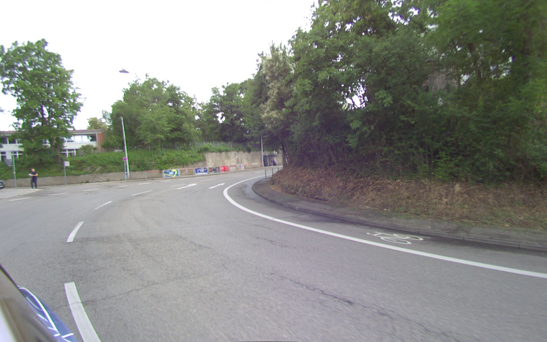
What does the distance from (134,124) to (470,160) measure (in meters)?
45.6

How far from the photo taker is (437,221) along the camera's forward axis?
25.9 feet

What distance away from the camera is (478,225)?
292 inches

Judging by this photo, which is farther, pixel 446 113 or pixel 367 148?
pixel 367 148

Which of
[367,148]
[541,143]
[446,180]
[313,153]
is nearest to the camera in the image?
[541,143]

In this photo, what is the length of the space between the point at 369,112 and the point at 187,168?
114 ft

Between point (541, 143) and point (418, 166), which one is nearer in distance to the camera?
point (541, 143)

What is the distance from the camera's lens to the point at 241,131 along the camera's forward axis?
2181 inches

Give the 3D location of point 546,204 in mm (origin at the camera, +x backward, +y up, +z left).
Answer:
(-7370, -863, -7193)

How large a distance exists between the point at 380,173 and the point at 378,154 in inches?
64.3

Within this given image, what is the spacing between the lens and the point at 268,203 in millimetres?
12875

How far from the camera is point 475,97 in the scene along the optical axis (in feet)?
30.0

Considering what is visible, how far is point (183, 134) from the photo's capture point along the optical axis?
4512 cm

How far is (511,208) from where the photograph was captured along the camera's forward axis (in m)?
7.63

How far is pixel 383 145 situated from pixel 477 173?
3218 mm

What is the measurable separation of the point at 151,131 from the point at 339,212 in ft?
135

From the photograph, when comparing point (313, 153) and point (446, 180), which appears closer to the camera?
point (446, 180)

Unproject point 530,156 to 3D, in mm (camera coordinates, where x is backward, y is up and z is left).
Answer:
(-8976, 406, -8261)

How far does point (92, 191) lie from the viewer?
19193mm

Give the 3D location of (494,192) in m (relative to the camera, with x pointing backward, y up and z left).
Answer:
(-8.35, -0.65, -6.61)

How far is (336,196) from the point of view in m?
12.0

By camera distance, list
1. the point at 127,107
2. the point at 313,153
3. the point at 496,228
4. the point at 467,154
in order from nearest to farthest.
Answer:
the point at 496,228, the point at 467,154, the point at 313,153, the point at 127,107

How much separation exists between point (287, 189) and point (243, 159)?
133 feet
